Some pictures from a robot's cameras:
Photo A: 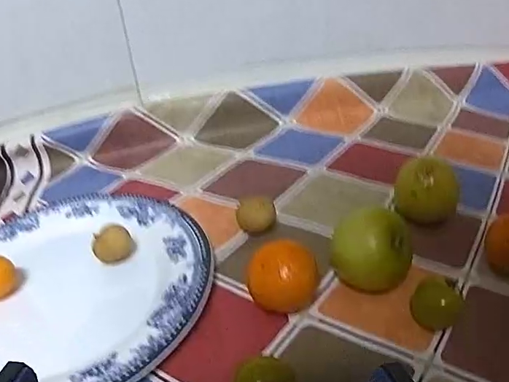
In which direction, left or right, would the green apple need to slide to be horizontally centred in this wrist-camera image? Left
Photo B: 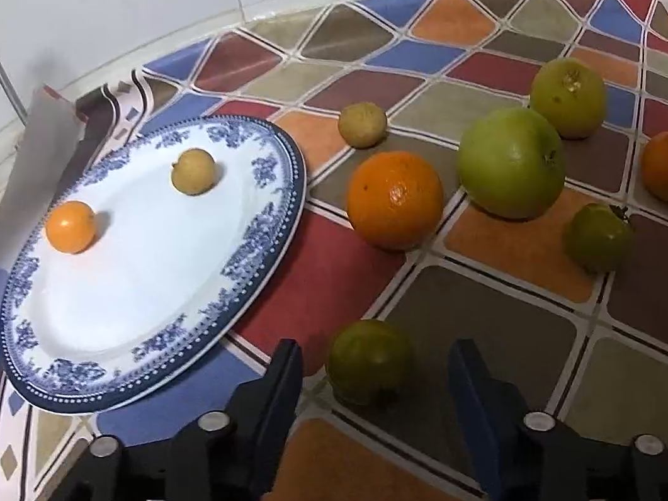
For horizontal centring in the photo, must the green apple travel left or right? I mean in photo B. Left
